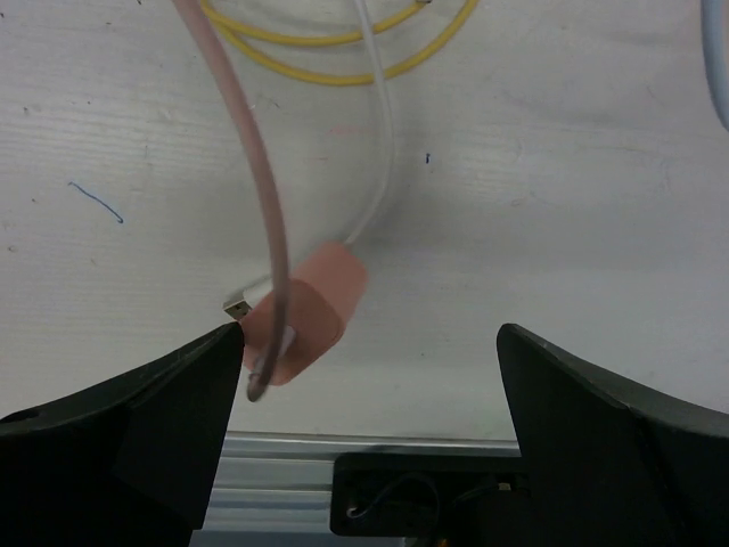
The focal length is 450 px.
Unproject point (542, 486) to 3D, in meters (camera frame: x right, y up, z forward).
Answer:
(0.042, -0.051, 0.110)

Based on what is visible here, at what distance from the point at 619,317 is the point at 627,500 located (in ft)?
0.548

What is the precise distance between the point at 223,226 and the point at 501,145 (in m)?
0.118

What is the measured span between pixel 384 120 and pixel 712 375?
0.738ft

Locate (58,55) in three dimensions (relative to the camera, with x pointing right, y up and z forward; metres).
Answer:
(-0.109, 0.078, 0.154)

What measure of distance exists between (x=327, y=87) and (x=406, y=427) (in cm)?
18.4

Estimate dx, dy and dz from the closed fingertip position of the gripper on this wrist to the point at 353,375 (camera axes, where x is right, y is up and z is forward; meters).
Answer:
(-0.009, -0.032, 0.085)

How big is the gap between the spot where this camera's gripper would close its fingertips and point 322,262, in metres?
0.037

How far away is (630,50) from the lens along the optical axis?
158 mm

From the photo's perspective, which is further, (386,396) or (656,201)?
(386,396)

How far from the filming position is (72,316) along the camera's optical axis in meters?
0.210

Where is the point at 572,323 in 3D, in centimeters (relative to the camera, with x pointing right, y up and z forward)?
(9.8, -2.1, 22.0)

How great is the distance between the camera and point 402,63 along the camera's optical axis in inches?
6.24

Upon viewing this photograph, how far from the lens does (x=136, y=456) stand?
83 mm

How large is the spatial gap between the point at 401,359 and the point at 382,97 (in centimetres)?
12.6

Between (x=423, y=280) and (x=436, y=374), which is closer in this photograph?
(x=423, y=280)

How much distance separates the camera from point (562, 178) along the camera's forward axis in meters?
0.182

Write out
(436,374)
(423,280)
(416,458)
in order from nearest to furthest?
(423,280) → (436,374) → (416,458)

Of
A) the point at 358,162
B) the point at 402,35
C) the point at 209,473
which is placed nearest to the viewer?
the point at 209,473

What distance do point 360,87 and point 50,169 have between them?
4.93 inches

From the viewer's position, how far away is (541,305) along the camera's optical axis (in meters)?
0.214

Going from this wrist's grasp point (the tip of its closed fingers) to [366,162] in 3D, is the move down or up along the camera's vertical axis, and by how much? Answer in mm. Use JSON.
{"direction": "up", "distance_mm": 64}

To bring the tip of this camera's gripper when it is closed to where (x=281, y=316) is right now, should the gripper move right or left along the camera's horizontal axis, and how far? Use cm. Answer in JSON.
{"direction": "left", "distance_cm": 2.9}

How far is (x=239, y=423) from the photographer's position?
9.87 inches

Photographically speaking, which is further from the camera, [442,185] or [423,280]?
[423,280]

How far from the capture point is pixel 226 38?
0.499 feet

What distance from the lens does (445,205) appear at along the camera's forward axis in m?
0.187
